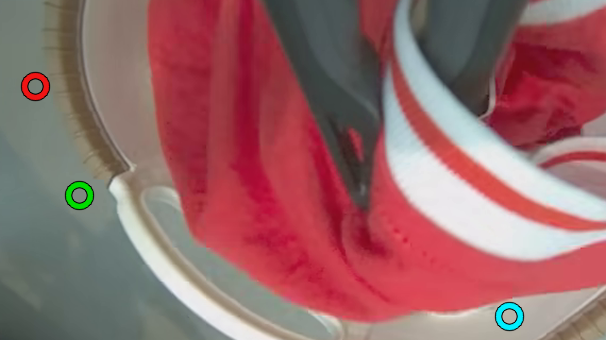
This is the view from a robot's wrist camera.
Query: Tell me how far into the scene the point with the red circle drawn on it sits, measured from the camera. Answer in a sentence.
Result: In this image, the depth of the point with the red circle drawn on it is roughly 419 mm.
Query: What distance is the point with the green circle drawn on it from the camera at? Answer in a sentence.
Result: From the lens, the point with the green circle drawn on it is about 426 mm away.
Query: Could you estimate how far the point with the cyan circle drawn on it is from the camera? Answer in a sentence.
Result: Judging by eye, the point with the cyan circle drawn on it is 197 mm from the camera.
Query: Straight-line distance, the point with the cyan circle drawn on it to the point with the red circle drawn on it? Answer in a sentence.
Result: The point with the cyan circle drawn on it and the point with the red circle drawn on it are 370 mm apart.
